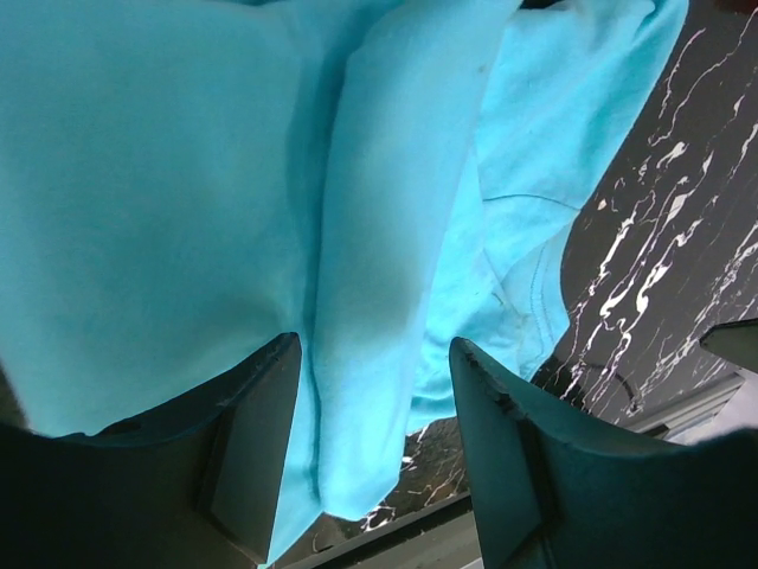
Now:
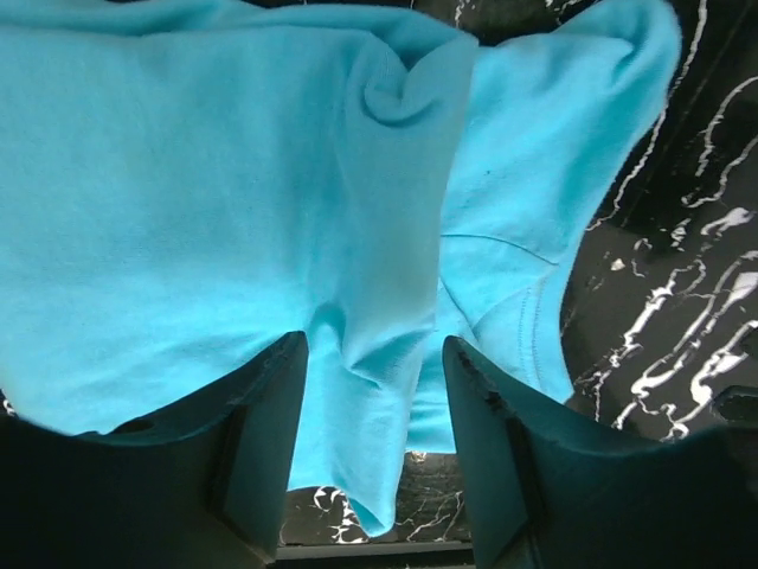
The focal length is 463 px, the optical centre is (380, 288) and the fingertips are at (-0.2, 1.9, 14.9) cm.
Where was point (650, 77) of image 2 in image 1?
[662, 34]
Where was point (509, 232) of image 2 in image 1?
[541, 187]
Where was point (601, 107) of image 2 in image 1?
[617, 63]
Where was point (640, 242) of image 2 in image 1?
[618, 181]
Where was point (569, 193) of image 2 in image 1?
[591, 144]
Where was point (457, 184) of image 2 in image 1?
[507, 146]
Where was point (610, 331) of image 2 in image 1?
[591, 264]
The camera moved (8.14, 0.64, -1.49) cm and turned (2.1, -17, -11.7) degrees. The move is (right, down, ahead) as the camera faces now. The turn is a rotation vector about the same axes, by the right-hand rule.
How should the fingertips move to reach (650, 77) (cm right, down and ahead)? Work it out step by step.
Match in image 1: (662, 34)
Lens distortion: small
Without the rotation = (662, 34) rotated by (-2.1, 17, 11.7) degrees = (955, 79)
Shift in x = 955 − 650 = 305 px
Pixels from centre = 955 − 380 = 575 px
Depth = (focal length × move right − pixels from centre × move ahead) / shift = (463 × 8.14 − 575 × (-1.49)) / 305 = (3768.82 − (-856.75)) / 305 = 4625.57 / 305 = 15.2 cm
Right of the camera ≈ 9.0 cm
Down from the camera ≈ -7.0 cm
Offset = (right, down, depth) − fingertips = (9.0, -7.0, 15.2) − (-0.2, 1.9, 14.9) = (9.2, -8.9, 0.3) cm
Between the fingers? no
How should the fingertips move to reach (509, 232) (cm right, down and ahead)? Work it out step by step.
Match in image 1: (541, 187)
Lens distortion: small
Without the rotation = (541, 187) rotated by (-2.1, 17, 11.7) degrees = (736, 245)
Shift in x = 736 − 509 = 227 px
Pixels from centre = 736 − 380 = 356 px
Depth = (focal length × move right − pixels from centre × move ahead) / shift = (463 × 8.14 − 356 × (-1.49)) / 227 = (3768.82 − (-530.44)) / 227 = 4299.26 / 227 = 18.9 cm
Right of the camera = (x − centre x) × depth / focal length = (509 − 380) × 18.9 / 463 = 5.3 cm
Down from the camera = (y − centre y) × depth / focal length = (232 − 288) × 18.9 / 463 = -2.3 cm
Offset = (right, down, depth) − fingertips = (5.3, -2.3, 18.9) − (-0.2, 1.9, 14.9) = (5.5, -4.2, 4.0) cm
Between the fingers? no
